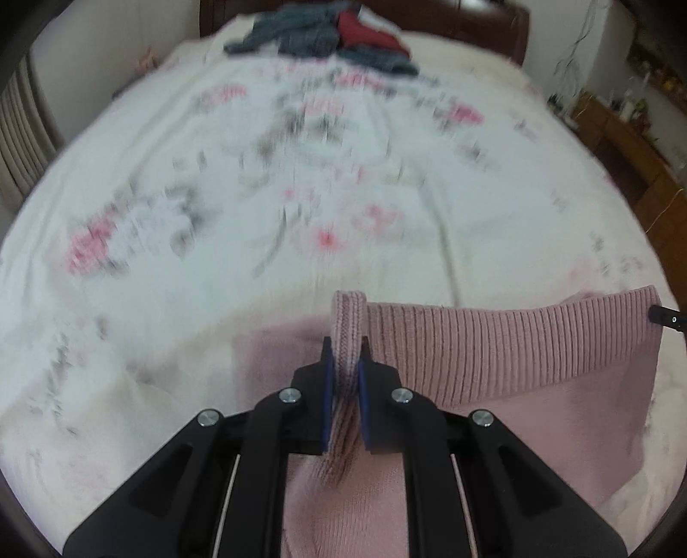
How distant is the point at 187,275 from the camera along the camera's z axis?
0.216 metres

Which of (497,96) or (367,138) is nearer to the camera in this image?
(367,138)

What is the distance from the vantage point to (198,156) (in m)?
0.307

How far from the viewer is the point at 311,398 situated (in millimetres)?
78

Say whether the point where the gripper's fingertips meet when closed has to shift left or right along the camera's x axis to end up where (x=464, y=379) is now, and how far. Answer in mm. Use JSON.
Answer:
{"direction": "right", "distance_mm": 72}

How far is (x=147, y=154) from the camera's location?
301mm

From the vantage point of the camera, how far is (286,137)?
1.125ft

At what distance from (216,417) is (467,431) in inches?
2.89

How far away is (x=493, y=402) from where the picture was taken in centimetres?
14.5

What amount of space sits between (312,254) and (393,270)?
0.078m

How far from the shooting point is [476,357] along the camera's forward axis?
0.471ft

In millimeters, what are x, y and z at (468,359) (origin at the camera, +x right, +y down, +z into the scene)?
(74, 46, 143)

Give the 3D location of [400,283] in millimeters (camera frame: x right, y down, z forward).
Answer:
(52, 0, 245)

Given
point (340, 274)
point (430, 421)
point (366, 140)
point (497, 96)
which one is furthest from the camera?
point (497, 96)

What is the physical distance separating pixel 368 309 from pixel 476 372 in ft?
0.257

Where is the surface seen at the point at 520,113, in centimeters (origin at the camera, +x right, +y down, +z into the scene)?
(52.1, -50.5, 53.2)

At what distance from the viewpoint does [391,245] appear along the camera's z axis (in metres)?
0.262

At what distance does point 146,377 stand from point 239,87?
57.4cm

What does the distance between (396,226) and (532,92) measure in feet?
4.100

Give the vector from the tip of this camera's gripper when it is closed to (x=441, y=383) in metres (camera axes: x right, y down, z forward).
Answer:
(0.056, 0.024, 0.008)

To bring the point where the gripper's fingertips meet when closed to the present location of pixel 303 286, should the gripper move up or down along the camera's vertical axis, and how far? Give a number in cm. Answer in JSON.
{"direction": "up", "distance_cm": 3.1}

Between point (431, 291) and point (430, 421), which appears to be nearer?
point (430, 421)

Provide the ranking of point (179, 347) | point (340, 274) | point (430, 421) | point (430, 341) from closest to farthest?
point (430, 421) → point (430, 341) → point (179, 347) → point (340, 274)

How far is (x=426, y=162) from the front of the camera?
0.349 m

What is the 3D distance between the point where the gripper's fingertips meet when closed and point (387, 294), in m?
0.117

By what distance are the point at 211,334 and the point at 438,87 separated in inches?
28.78
